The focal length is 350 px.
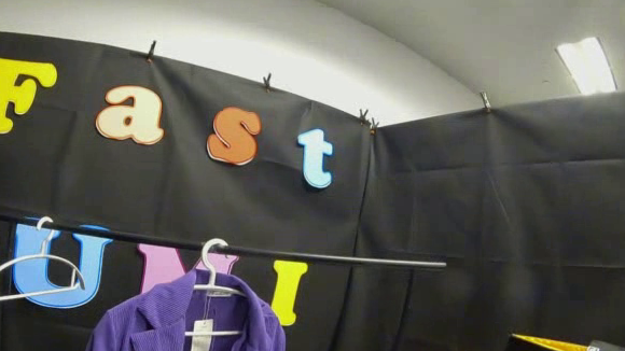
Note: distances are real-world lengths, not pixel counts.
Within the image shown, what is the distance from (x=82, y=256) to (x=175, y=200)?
374mm

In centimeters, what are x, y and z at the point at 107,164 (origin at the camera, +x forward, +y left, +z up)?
(95.0, 64.1, 5.4)

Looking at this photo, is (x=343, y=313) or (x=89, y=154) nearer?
(x=89, y=154)

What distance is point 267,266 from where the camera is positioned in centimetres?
122.0

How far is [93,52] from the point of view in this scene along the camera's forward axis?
1.000 m

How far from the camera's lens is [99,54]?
3.326 ft

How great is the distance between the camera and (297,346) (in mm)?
1293

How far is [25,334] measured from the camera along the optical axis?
66.1 centimetres

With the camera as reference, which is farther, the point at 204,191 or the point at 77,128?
the point at 204,191

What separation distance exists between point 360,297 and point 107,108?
52.70 inches

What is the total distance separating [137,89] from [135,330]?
3.124ft

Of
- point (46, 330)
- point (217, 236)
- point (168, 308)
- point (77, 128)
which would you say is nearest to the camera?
point (168, 308)

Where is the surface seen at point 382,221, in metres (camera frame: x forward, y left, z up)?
(1.226, -0.257, -0.176)

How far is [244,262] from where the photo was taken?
1.162m

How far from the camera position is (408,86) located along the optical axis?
7.703ft

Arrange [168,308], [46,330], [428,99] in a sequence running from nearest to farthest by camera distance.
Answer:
1. [168,308]
2. [46,330]
3. [428,99]

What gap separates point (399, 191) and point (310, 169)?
0.367 meters

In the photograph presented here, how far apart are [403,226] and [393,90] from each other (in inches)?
53.43

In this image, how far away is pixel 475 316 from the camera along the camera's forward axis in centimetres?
101.9

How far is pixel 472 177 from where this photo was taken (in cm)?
125.6

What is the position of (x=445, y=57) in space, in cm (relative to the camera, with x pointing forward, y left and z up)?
(254.1, -116.6, 107.5)

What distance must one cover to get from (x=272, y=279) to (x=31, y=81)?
3.923 feet

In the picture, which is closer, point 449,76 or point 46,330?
point 46,330
